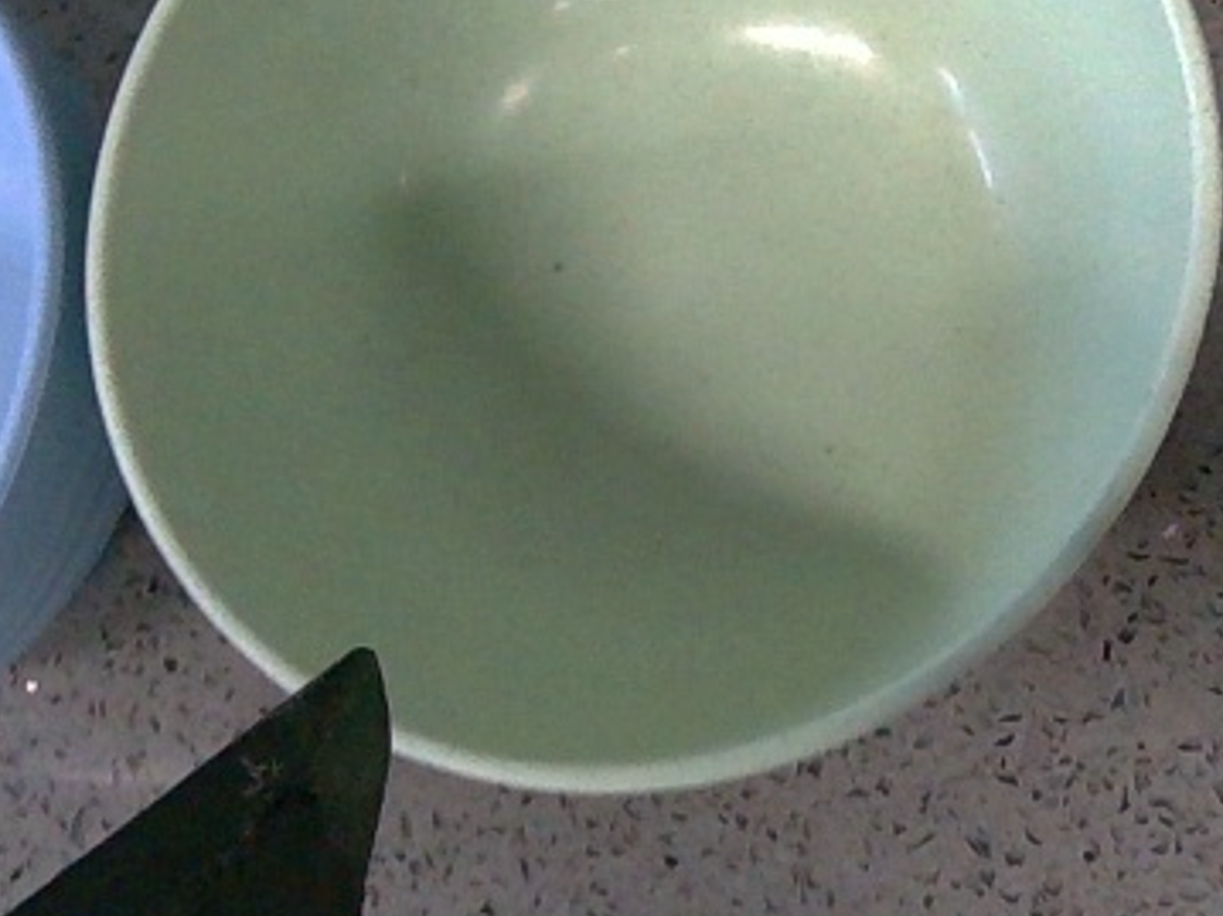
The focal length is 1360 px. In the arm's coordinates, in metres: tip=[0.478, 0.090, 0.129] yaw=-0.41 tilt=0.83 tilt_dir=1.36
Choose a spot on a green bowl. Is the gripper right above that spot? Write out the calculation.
Green bowl: at (652, 240)
Spot straight below the gripper: (994, 730)
Offset right in the image ≈ -0.050 m
Offset up in the image ≈ 0.072 m
Image right, in the arm's axes = (cos(yaw), sin(yaw)) = (cos(-0.41), sin(-0.41)) = (0.917, -0.399)
Image up, in the arm's axes = (-sin(yaw), cos(yaw)) = (0.399, 0.917)
Move = offset right * image right + offset up * image up = -0.050 * (0.917, -0.399) + 0.072 * (0.399, 0.917) = (-0.017, 0.086) m
Target = tip + move = (0.478, 0.090) + (-0.017, 0.086) = (0.461, 0.176) m
Length of the move = sqrt((-0.017)^2 + 0.086^2) = 0.088 m
Lined up (within 0.02 m)? 0.088 >= 0.02, so no
